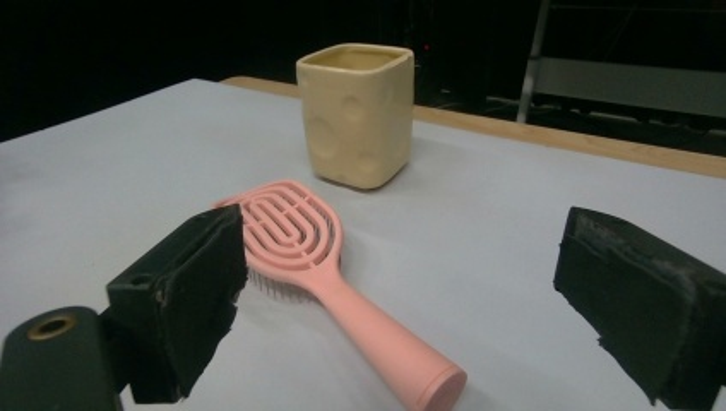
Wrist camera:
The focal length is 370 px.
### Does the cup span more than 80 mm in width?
Yes

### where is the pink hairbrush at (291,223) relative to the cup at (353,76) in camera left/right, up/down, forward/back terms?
Left: 43 mm, down: 110 mm, back: 19 mm

